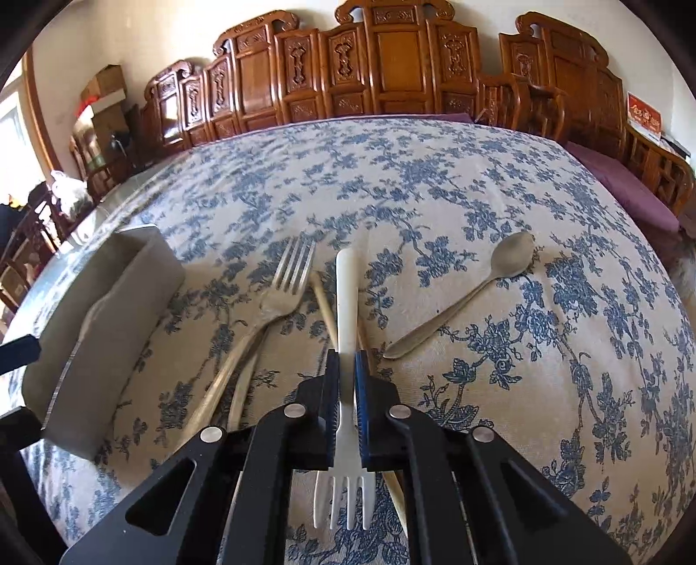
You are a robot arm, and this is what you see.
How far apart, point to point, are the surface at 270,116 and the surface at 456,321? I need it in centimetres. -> ~137.2 centimetres
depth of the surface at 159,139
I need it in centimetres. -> 127.0 centimetres or so.
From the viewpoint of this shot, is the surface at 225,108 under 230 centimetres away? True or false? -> True
